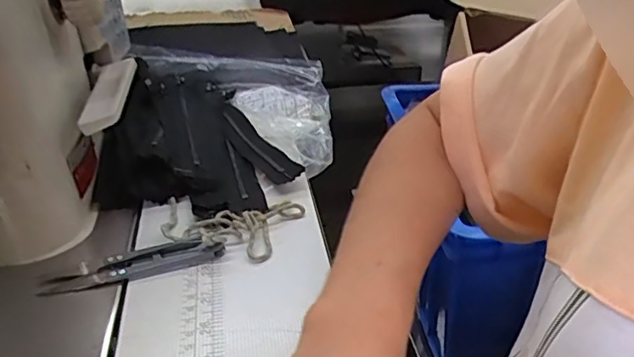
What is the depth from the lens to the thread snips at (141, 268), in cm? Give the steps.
Edge pixels: (38, 288), (223, 245)
Actual size parallel to the image plane: about 11.4 cm
Size in pixels = sqrt((223 - 38)^2 + (288 - 245)^2) = 190 px
Focal length: about 550 px
Depth = focal length * actual size / size in pixels = 550 * 11.4 / 190 = 33.0 cm
